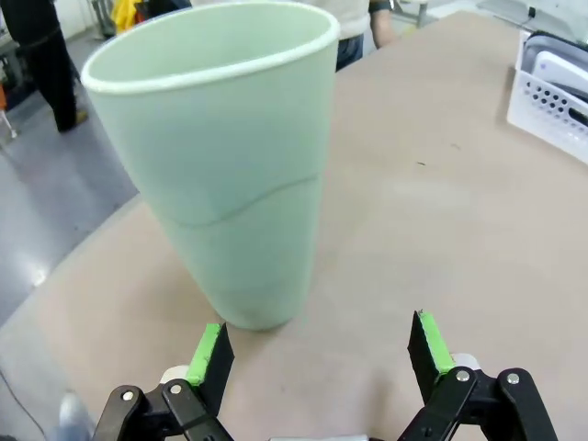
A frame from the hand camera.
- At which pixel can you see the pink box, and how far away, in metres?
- I don't see a pink box.
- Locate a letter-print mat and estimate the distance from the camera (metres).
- There isn't a letter-print mat in this view.
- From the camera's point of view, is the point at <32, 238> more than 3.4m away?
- No
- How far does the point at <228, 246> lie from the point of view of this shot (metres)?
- Looking through the camera, the point at <228, 246> is about 0.121m away.
